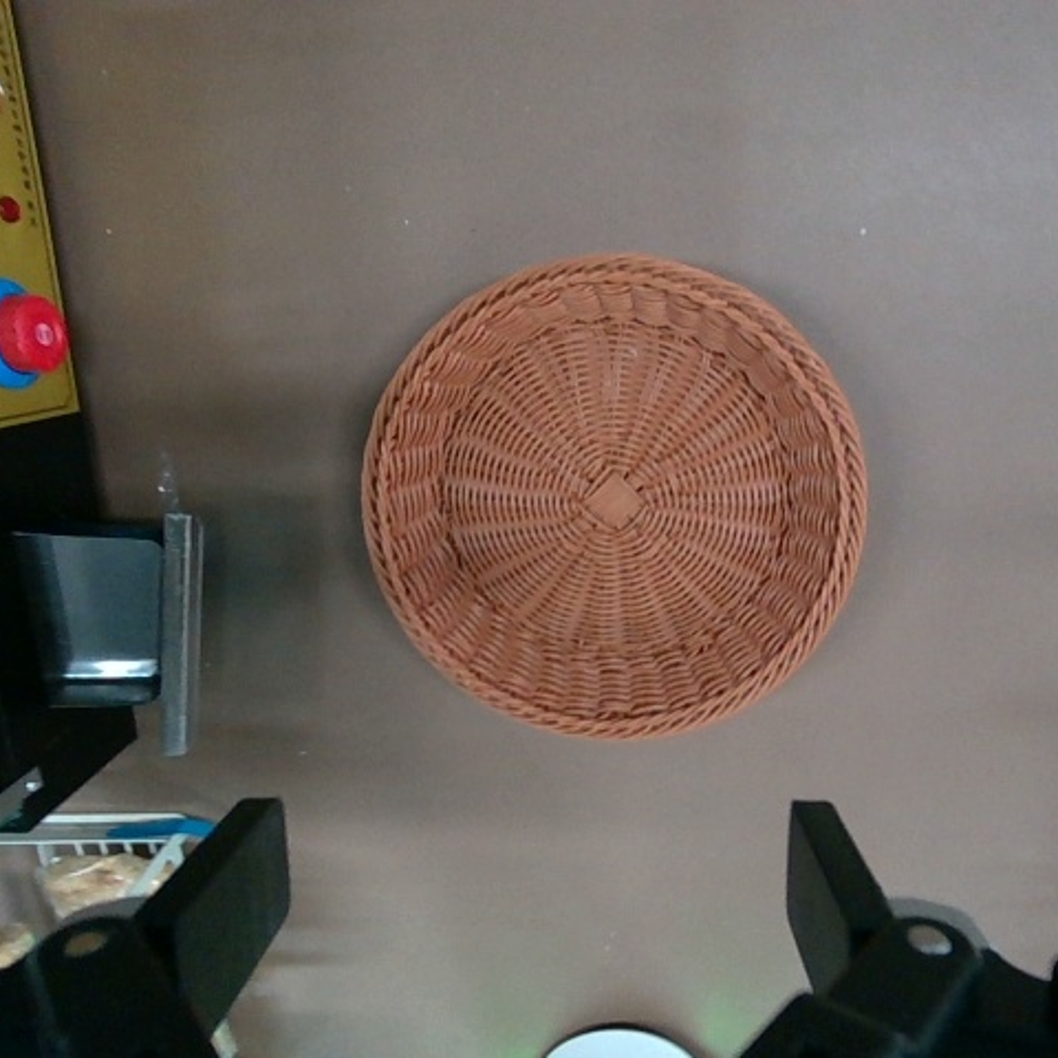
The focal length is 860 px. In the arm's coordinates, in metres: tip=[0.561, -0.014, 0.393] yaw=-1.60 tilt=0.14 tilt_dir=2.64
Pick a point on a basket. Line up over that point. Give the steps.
Basket: pixel (613, 474)
Where the gripper would land: (622, 449)
Gap right in the image ≈ -0.006 m
Gap up in the image ≈ -0.016 m
Image right, in the arm's axes = (cos(yaw), sin(yaw)) = (cos(-1.60), sin(-1.60)) = (-0.029, -1.000)
Image up, in the arm's axes = (-sin(yaw), cos(yaw)) = (1.000, -0.029)
Move = gap right × image right + gap up × image up = -0.006 × (-0.029, -1.000) + (-0.016) × (1.000, -0.029) = (-0.016, 0.006) m
New position = tip + move = (0.561, -0.014) + (-0.016, 0.006) = (0.545, -0.008) m
Length of the move = √((-0.016)² + 0.006²) = 0.017 m
Lined up already (within 0.02 m)? 0.017 < 0.02, so yes
